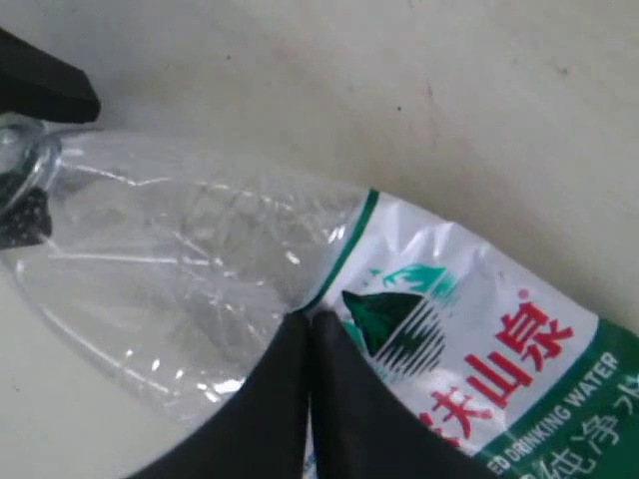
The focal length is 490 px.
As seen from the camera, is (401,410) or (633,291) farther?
(633,291)

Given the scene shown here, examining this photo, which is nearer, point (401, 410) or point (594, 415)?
point (401, 410)

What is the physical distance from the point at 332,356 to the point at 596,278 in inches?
2.24

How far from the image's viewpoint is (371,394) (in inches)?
3.21

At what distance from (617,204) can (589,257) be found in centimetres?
1.2

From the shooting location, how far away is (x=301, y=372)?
90mm

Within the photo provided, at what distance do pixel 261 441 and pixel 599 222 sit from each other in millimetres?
79

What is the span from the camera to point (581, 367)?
10.3 centimetres

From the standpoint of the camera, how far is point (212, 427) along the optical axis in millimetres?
71

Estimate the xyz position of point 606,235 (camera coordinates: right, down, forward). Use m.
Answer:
(0.058, 0.003, 0.100)

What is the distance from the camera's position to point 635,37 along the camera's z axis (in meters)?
0.09

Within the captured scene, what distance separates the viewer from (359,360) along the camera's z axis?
0.307 ft

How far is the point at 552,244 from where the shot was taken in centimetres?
10.4

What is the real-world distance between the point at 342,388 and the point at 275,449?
21 millimetres

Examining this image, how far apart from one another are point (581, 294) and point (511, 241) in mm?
18

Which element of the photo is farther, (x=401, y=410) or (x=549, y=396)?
(x=549, y=396)

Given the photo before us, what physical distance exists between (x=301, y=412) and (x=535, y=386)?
5.7cm

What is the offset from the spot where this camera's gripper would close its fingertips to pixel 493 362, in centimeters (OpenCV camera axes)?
(3.9, 0.0, -1.1)

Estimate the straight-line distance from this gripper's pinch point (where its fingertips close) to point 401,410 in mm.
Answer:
45

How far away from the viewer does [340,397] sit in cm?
8.0

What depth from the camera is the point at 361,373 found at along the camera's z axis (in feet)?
0.29

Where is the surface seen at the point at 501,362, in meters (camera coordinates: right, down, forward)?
(0.040, 0.031, 0.108)

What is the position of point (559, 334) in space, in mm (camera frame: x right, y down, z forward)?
(50, 24, 104)
